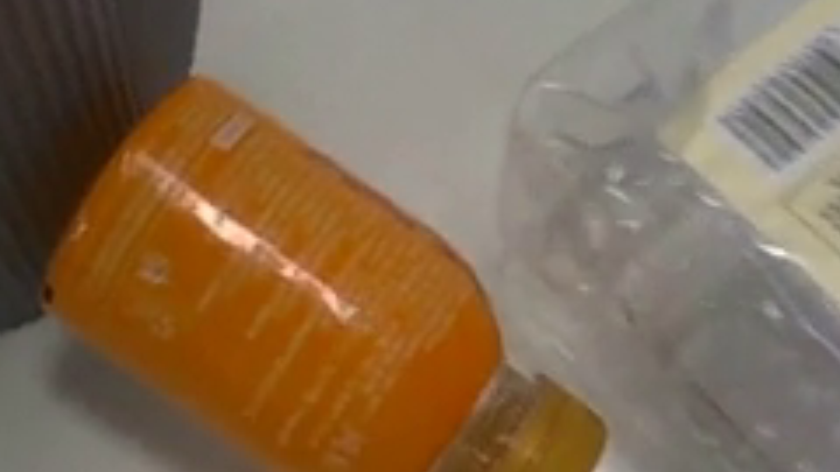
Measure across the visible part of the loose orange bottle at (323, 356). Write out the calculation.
Actual span ~ 5.8 cm
Edge pixels: (256, 454), (418, 221)
Span in the image = sqrt((418 - 256)**2 + (454 - 221)**2) = 284 px
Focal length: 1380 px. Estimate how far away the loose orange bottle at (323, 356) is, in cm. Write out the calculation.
Distance from the camera = focal length * actual span / span in the image = 1380 * 5.8 / 284 = 28.2 cm
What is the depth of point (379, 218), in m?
0.280
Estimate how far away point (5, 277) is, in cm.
31.2
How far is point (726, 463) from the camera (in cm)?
30.7
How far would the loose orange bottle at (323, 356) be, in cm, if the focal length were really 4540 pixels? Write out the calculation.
Distance from the camera = focal length * actual span / span in the image = 4540 * 5.8 / 284 = 92.7 cm
